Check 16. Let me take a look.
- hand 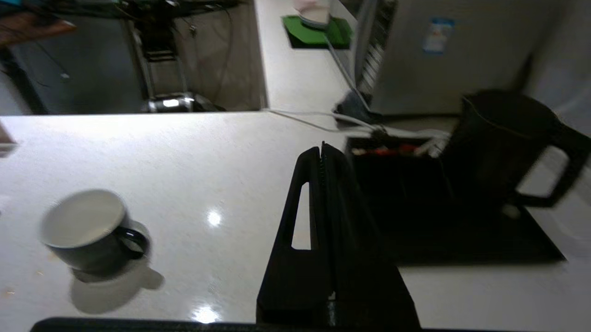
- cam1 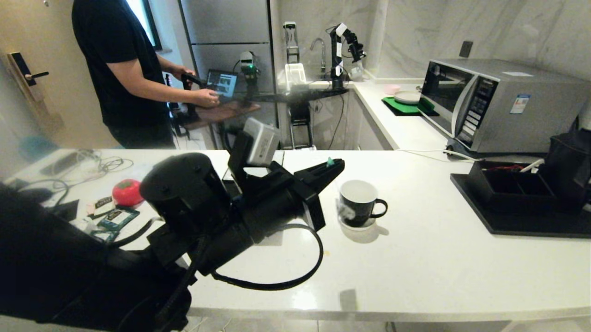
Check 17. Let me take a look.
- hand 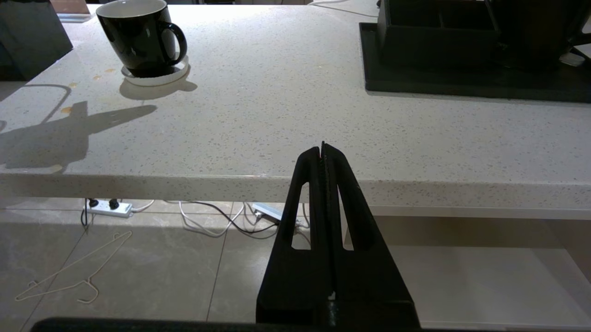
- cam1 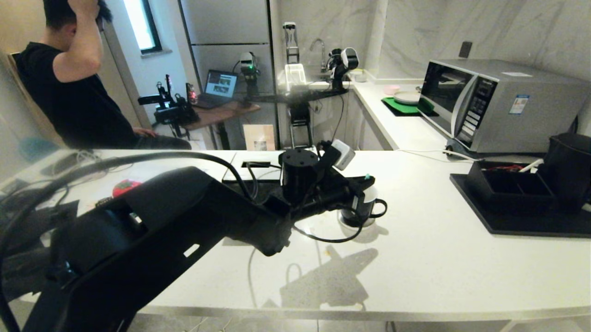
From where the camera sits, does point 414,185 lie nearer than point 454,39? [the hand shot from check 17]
yes
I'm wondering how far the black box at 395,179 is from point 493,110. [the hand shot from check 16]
170 mm
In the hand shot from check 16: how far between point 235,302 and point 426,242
293 mm
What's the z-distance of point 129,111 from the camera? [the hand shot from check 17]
379 mm
